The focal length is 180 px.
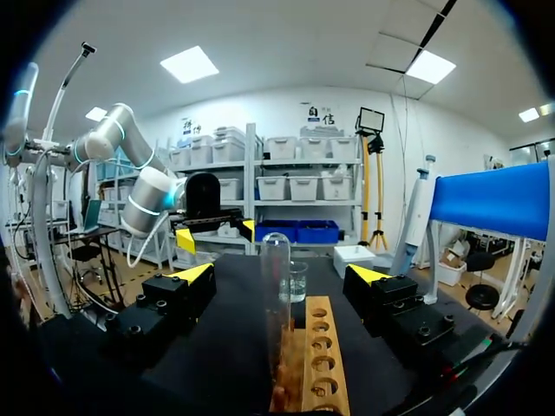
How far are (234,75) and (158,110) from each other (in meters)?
1.777

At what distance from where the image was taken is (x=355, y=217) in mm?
2154

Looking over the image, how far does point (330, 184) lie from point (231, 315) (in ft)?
5.148

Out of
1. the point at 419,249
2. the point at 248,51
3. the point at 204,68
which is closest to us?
the point at 248,51

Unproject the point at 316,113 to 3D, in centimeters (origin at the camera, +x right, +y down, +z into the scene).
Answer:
(49.4, -122.8, 229.5)

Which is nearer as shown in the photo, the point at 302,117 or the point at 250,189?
the point at 250,189

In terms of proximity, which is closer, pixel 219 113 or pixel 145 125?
pixel 219 113

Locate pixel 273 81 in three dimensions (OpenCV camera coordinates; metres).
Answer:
(-0.110, -1.733, 2.217)

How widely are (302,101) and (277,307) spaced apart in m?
2.689

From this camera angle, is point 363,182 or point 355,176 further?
point 355,176

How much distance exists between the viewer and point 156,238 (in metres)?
2.043

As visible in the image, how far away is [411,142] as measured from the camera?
2.124 metres

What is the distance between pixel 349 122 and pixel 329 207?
121.4 centimetres

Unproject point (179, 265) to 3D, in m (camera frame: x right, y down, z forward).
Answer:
(-1.343, 0.829, 2.035)

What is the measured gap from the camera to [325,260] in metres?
0.647

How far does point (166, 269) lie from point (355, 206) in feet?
8.679

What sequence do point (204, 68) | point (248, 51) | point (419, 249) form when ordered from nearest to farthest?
point (248, 51), point (204, 68), point (419, 249)

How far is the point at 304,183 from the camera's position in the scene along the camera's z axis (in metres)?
1.717

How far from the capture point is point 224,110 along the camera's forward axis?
2.481m

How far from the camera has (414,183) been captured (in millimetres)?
2132

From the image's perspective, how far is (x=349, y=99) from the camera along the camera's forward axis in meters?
2.226

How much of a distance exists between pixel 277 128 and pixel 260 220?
4.132 ft

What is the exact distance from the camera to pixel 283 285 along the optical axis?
0.116 m
